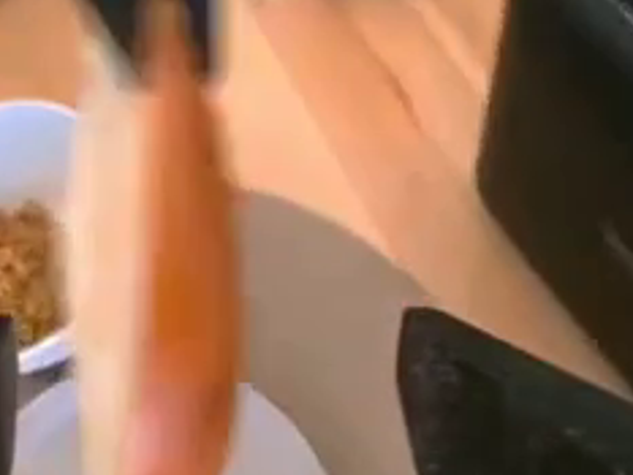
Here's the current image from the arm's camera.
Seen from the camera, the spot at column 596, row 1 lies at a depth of 32 cm.
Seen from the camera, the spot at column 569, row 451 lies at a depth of 8 cm.
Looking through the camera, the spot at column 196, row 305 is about 14 cm away.
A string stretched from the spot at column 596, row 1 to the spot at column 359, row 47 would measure 24 cm.
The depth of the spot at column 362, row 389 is 44 cm.
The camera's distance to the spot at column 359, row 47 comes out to 54 cm.
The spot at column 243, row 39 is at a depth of 56 cm.
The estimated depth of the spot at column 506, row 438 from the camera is 9 cm.
